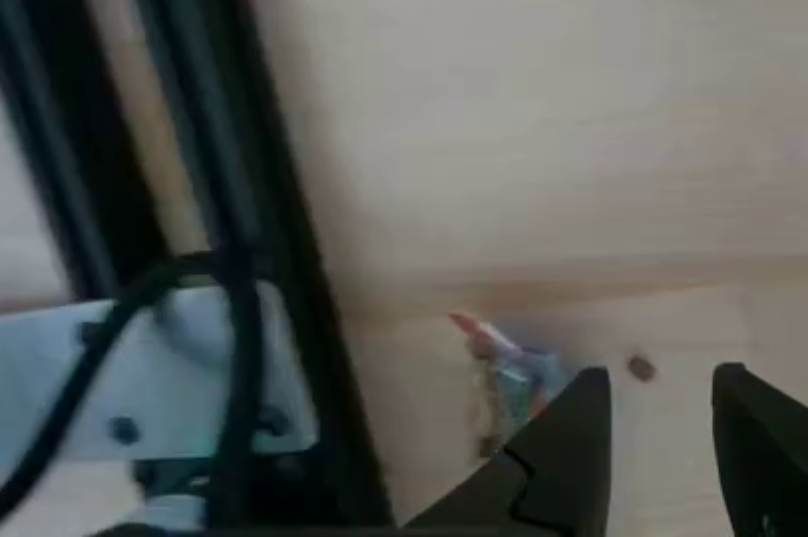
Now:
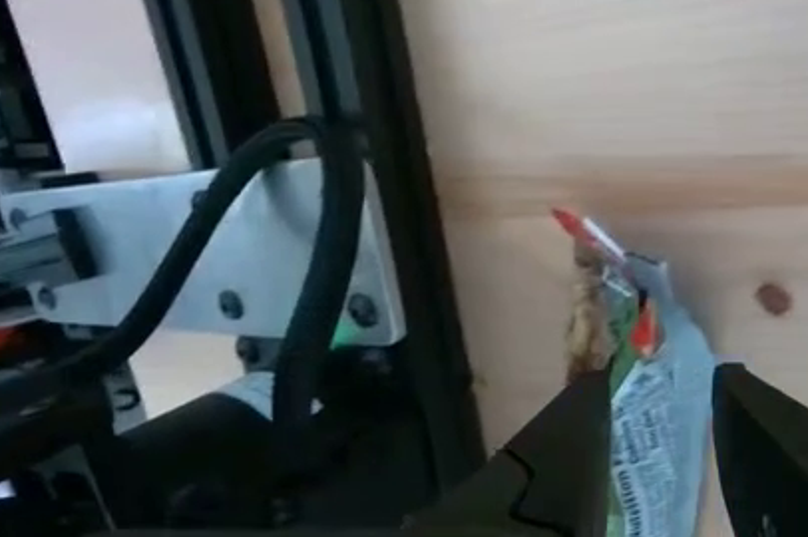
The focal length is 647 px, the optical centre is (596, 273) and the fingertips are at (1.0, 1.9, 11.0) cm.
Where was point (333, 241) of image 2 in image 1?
[244, 362]
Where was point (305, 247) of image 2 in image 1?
[205, 368]
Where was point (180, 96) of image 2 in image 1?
[57, 230]
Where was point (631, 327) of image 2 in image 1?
[528, 407]
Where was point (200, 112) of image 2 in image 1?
[83, 247]
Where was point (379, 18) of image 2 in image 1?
[270, 150]
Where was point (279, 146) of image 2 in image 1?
[177, 276]
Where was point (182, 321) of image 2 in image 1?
[69, 453]
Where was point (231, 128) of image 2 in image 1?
[122, 263]
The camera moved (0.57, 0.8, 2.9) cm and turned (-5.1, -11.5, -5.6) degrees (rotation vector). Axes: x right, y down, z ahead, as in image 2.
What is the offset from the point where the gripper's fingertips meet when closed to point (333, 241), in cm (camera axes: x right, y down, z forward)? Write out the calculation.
Match in image 1: (244, 362)
Lens distortion: small
With the camera's turn undone = (244, 362) rotated by (5.1, 11.5, 5.6) degrees = (395, 273)
Disparity in x = 395 - 333 = 62 px
Pixels from centre = 395 - 596 = -201 px
Depth = (focal length × move right - pixels from centre × move ahead) / disparity = (647 × 0.57 - (-201) × 2.9) / 62 = (368.79 - (-582.9)) / 62 = 951.69 / 62 = 15.3 cm
Right of the camera = (x - centre x) × depth / focal length = (333 - 596) × 15.3 / 647 = -6.2 cm
Down from the camera = (y - centre y) × depth / focal length = (241 - 273) × 15.3 / 647 = -0.8 cm
Offset = (right, down, depth) - fingertips = (-6.2, -0.8, 15.3) - (1.0, 1.9, 11.0) = (-7.2, -2.7, 4.3) cm
Would the fingertips close on that exact spot? no
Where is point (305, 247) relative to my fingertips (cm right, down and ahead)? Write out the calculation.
Match in image 1: (205, 368)
Lens distortion: small
With the camera's turn undone = (205, 368) rotated by (5.1, 11.5, 5.6) degrees = (363, 275)
Disparity in x = 363 - 305 = 58 px
Pixels from centre = 363 - 596 = -233 px
Depth = (focal length × move right - pixels from centre × move ahead) / disparity = (647 × 0.57 - (-233) × 2.9) / 58 = (368.79 - (-675.7)) / 58 = 1044.49 / 58 = 18.0 cm
Right of the camera = (x - centre x) × depth / focal length = (305 - 596) × 18.0 / 647 = -8.1 cm
Down from the camera = (y - centre y) × depth / focal length = (247 - 273) × 18.0 / 647 = -0.7 cm
Offset = (right, down, depth) - fingertips = (-8.1, -0.7, 18.0) - (1.0, 1.9, 11.0) = (-9.1, -2.6, 7.0) cm
Would the fingertips close on that exact spot? no
